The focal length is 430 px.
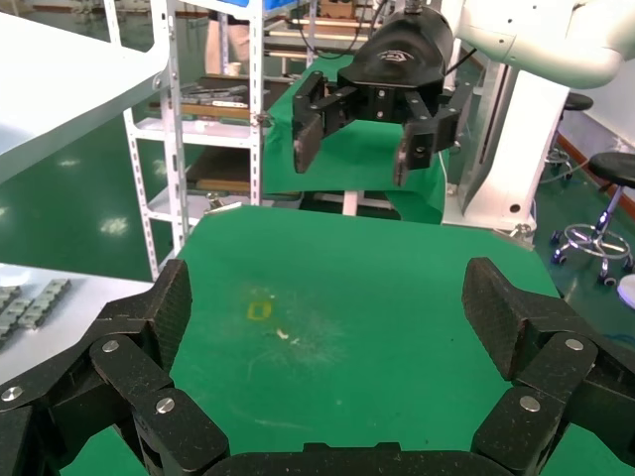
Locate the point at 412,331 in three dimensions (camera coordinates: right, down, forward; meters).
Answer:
(0.124, 0.124, 0.573)

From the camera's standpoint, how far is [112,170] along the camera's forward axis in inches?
106.45

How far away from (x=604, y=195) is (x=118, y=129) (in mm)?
3537

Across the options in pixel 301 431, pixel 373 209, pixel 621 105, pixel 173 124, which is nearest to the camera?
pixel 301 431

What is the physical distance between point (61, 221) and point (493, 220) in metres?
2.165

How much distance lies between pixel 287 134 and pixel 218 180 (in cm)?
38.2

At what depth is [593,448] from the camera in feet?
1.480

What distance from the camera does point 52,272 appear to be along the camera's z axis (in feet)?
2.526

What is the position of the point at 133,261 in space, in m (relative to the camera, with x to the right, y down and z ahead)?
(-0.856, 0.109, 1.960)

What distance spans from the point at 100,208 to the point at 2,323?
6.032ft

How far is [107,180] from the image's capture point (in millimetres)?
2580

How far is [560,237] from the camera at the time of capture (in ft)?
8.028

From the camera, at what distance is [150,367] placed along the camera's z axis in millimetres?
97

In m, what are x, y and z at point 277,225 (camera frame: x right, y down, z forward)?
(-0.072, -0.022, 0.766)

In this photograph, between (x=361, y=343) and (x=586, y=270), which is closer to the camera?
(x=361, y=343)

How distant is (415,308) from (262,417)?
271mm

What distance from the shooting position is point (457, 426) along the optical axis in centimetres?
46.0

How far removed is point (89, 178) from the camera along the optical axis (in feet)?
8.511

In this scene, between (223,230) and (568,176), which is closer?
(223,230)

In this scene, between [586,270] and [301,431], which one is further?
[586,270]

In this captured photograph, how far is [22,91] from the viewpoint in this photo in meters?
0.454

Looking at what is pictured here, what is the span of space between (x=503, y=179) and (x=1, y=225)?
8.025ft

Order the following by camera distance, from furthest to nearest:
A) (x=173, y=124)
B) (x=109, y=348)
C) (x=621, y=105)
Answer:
(x=621, y=105)
(x=173, y=124)
(x=109, y=348)
